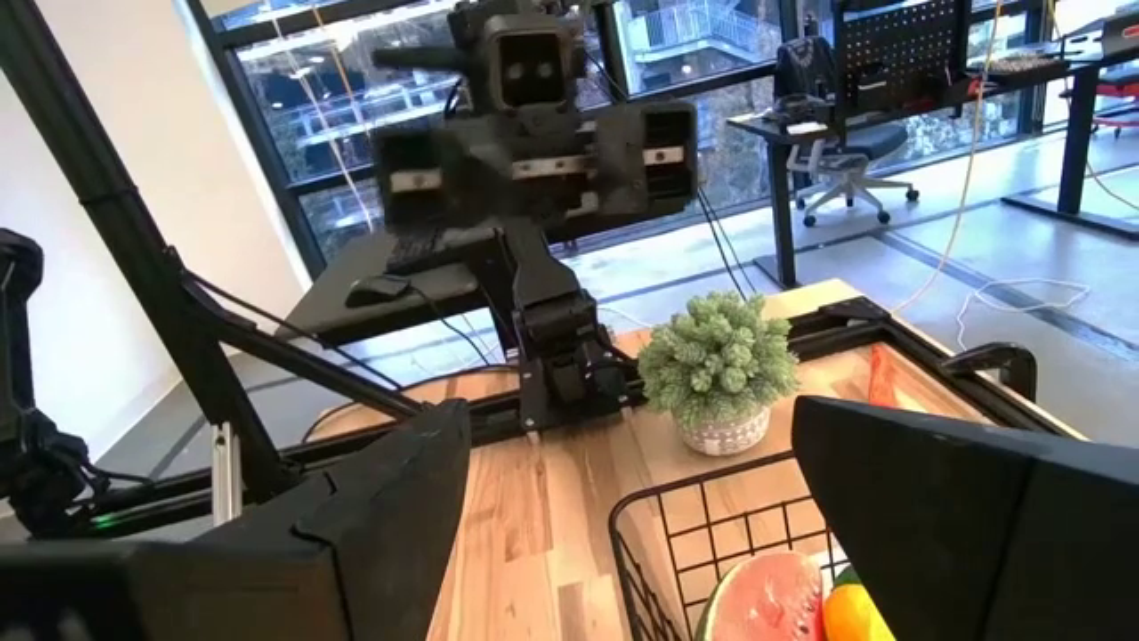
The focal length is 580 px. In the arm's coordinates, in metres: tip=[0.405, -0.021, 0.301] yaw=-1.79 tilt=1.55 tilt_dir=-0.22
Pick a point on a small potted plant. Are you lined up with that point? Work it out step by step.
Small potted plant: at (716, 364)
Going straight down, the gripper lands: below the picture
Offset right in the picture: about 0.070 m
Offset up in the picture: about 0.348 m
Picture right, in the arm's axes = (cos(yaw), sin(yaw)) = (cos(-1.79), sin(-1.79)) = (-0.217, -0.976)
Picture up, in the arm's axes = (-sin(yaw), cos(yaw)) = (0.976, -0.217)
Move = offset right * picture right + offset up * picture up = 0.070 * (-0.217, -0.976) + 0.348 * (0.976, -0.217) = (0.324, -0.144) m
Target = tip + move = (0.405, -0.021) + (0.324, -0.144) = (0.729, -0.165) m
Length of the move = sqrt(0.324^2 + (-0.144)^2) = 0.355 m
Lined up (within 0.02 m)? 0.355 >= 0.02, so no
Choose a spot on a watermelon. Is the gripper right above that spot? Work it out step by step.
Watermelon: at (766, 597)
Going straight down, the gripper lands: below the picture
Offset right in the picture: about 0.049 m
Offset up in the picture: about 0.145 m
Picture right, in the arm's axes = (cos(yaw), sin(yaw)) = (cos(-1.79), sin(-1.79)) = (-0.217, -0.976)
Picture up, in the arm's axes = (-sin(yaw), cos(yaw)) = (0.976, -0.217)
Move = offset right * picture right + offset up * picture up = 0.049 * (-0.217, -0.976) + 0.145 * (0.976, -0.217) = (0.131, -0.079) m
Target = tip + move = (0.405, -0.021) + (0.131, -0.079) = (0.536, -0.100) m
Length of the move = sqrt(0.131^2 + (-0.079)^2) = 0.153 m
Lined up (within 0.02 m)? 0.153 >= 0.02, so no
